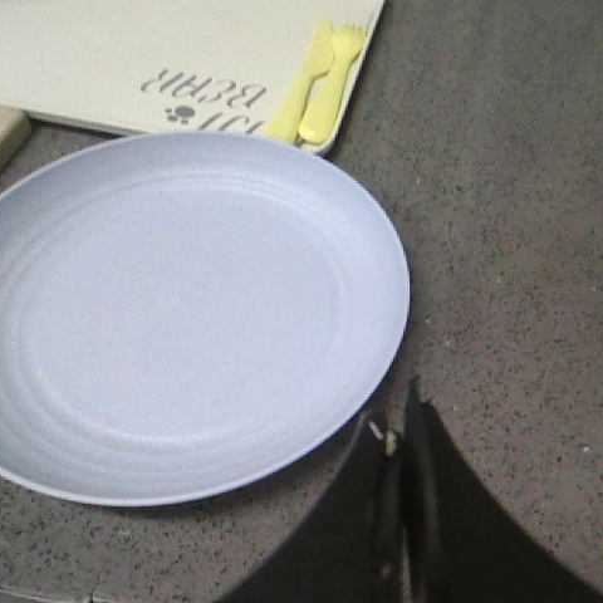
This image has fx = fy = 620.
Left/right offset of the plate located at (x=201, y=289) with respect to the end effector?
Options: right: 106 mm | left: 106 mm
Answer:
left: 106 mm
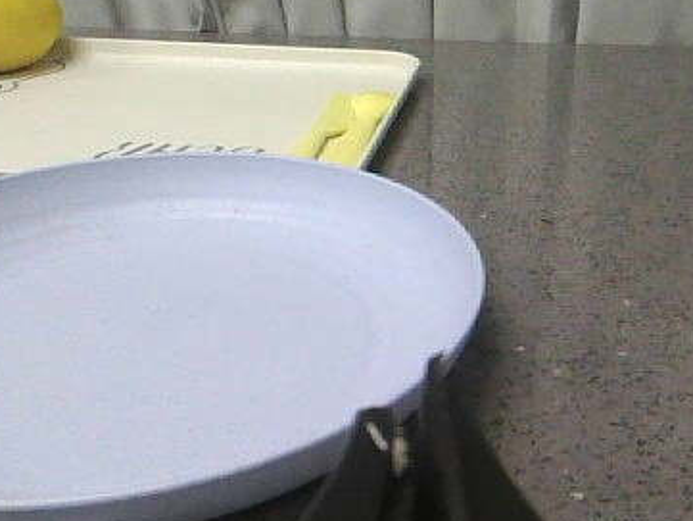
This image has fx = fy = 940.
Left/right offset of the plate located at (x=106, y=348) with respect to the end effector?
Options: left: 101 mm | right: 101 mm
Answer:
left: 101 mm
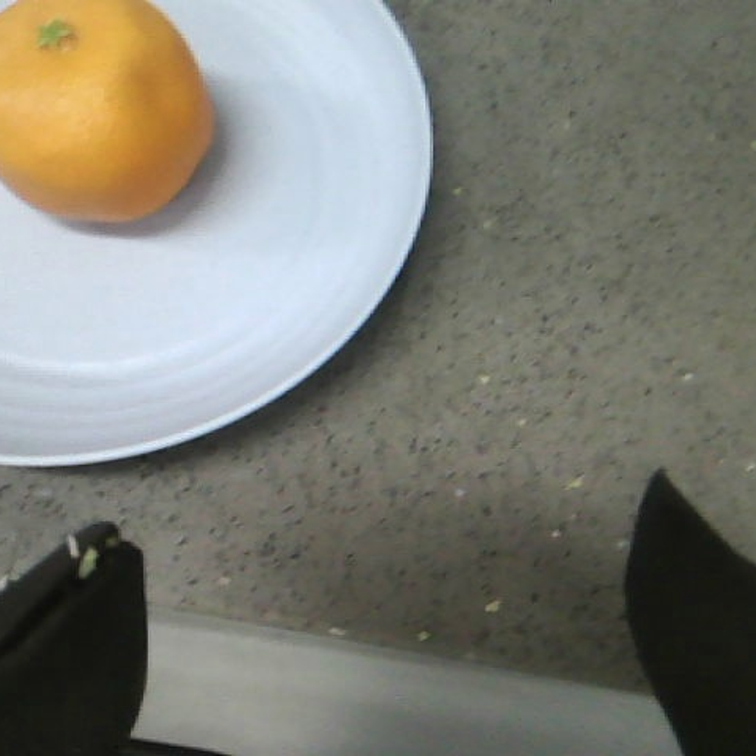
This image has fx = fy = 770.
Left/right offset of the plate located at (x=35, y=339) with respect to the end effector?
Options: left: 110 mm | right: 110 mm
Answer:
left: 110 mm
